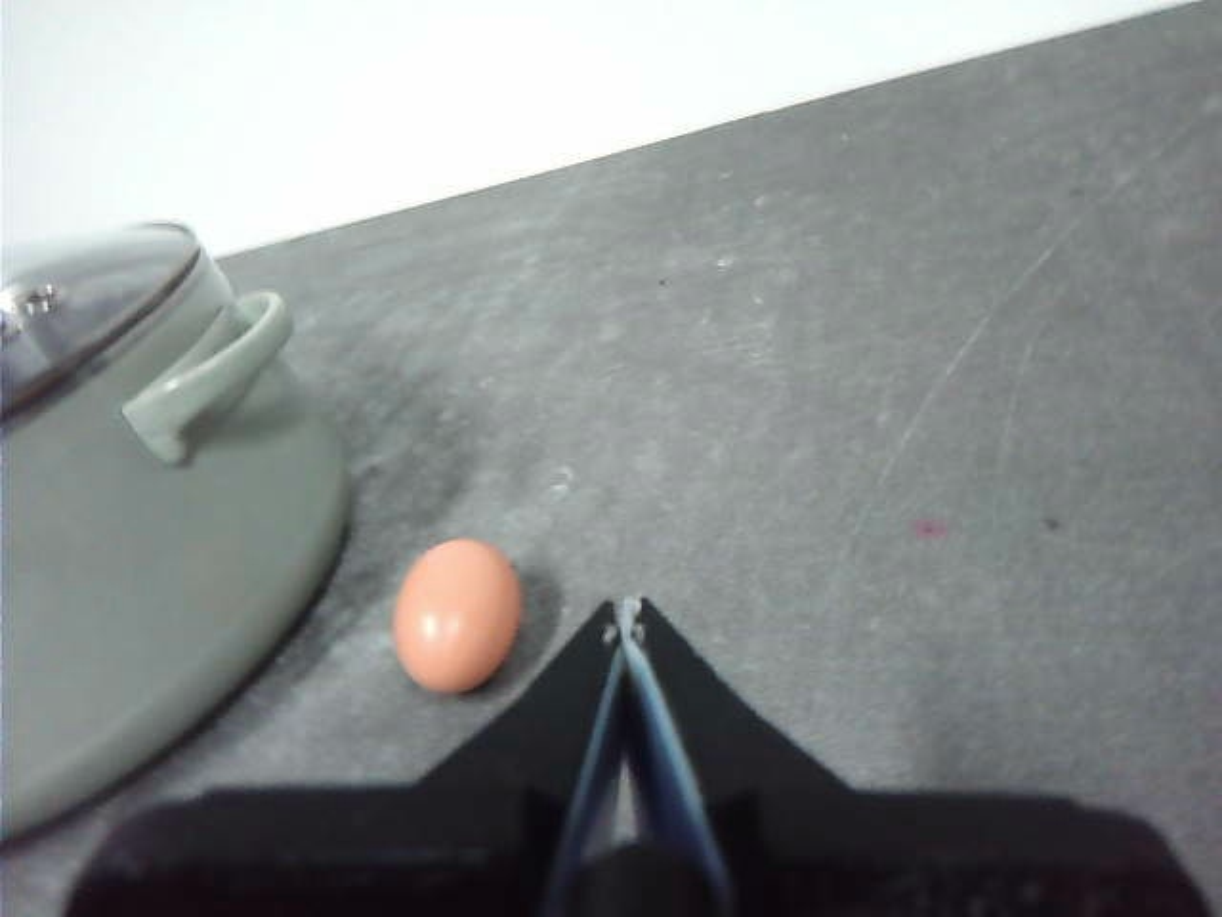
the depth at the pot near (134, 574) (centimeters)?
Its depth is about 27.9 cm.

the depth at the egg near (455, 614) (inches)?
Close to 11.2 in.

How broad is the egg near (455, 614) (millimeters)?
About 43 mm across.

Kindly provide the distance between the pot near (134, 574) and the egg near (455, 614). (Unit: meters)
Just about 0.103 m.

